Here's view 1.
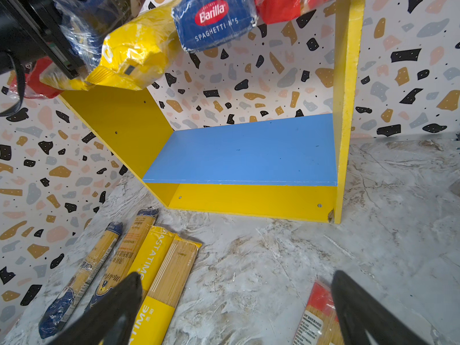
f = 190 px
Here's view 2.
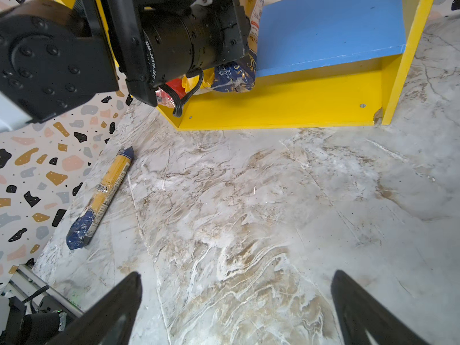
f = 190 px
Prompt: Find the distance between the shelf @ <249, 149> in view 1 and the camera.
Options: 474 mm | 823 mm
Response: 474 mm

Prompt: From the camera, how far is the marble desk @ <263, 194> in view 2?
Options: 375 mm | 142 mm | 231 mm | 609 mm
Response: 375 mm

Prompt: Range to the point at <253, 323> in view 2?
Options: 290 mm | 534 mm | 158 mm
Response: 290 mm

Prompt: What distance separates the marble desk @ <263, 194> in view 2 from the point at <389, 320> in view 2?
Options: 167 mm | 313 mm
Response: 313 mm

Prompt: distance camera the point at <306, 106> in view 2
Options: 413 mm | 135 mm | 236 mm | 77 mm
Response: 413 mm

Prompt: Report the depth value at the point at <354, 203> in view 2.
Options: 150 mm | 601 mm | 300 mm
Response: 300 mm

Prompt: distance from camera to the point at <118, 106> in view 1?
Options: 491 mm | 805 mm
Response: 491 mm

